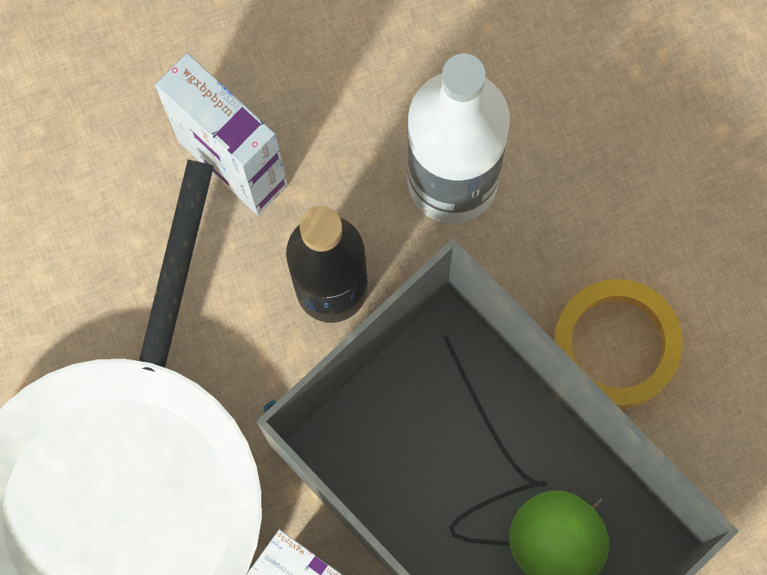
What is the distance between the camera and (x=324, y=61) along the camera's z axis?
1.712 metres

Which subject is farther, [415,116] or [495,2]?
[495,2]

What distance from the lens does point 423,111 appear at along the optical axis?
1.484 meters

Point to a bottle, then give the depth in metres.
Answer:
(456, 141), 1.475 metres

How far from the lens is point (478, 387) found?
1.655 m

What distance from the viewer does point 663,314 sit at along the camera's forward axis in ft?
5.393

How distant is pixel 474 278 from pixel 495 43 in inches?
10.74

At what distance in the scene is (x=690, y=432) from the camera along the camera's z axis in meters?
1.650

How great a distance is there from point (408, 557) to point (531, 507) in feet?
0.395

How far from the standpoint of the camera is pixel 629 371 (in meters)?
1.659

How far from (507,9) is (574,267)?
230 mm

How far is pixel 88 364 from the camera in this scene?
1619 millimetres

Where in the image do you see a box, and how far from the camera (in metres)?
(223, 133), 1.526 metres

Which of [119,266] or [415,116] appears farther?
[119,266]

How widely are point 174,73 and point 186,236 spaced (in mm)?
148

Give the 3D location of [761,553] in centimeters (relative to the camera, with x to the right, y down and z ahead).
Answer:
(30.5, 21.5, 163.0)

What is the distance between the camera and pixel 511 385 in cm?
165.5

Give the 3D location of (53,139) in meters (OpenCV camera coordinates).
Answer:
(-0.278, -0.125, 1.701)
